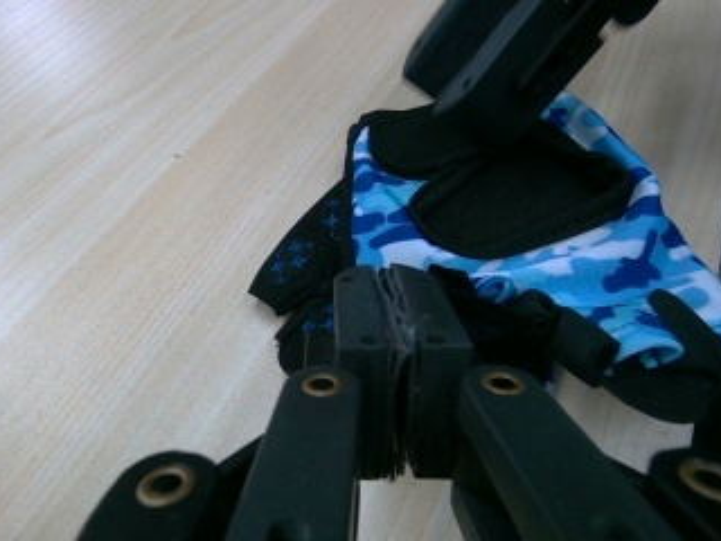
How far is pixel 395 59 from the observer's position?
22.2 centimetres

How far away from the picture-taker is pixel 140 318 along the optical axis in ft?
0.501

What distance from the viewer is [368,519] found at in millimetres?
115

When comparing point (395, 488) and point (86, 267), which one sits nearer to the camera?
point (395, 488)

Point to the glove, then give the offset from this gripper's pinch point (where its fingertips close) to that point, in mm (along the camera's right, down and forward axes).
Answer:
(586, 237), offset (53, -16, 14)

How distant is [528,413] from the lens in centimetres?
6.4

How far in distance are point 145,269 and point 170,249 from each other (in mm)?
11

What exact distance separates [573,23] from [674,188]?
3.25 inches

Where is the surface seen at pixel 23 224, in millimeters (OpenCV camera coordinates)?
(-130, -18, 182)

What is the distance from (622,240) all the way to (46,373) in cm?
16.8

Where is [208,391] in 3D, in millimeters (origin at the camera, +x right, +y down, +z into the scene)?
(-43, 34, 137)

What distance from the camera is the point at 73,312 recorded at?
15.6cm

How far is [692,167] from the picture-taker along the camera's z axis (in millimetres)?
170

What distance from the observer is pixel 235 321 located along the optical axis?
0.150 metres

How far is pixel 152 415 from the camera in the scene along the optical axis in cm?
13.4

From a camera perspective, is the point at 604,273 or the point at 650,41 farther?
the point at 650,41

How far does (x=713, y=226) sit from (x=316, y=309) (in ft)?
0.415

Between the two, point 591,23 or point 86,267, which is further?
point 86,267
